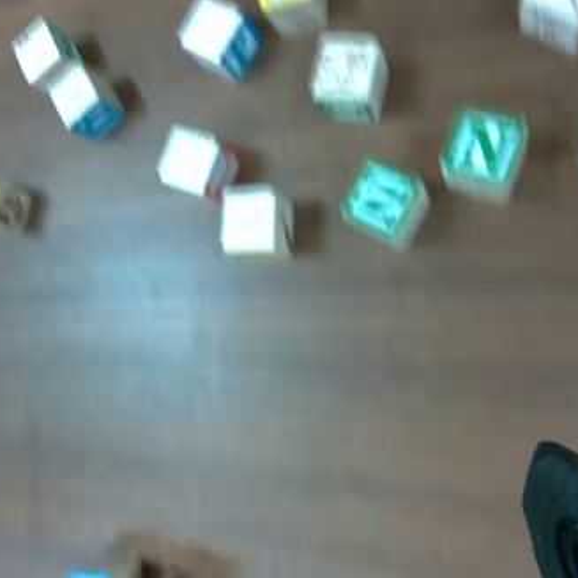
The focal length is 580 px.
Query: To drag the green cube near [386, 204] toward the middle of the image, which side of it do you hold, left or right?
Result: Left
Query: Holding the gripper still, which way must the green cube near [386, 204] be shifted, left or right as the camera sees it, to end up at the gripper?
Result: Left
